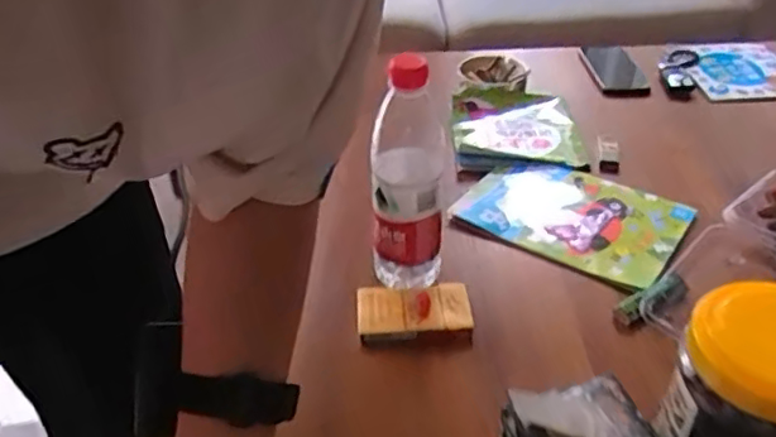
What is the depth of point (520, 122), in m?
0.85
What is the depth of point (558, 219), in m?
0.72
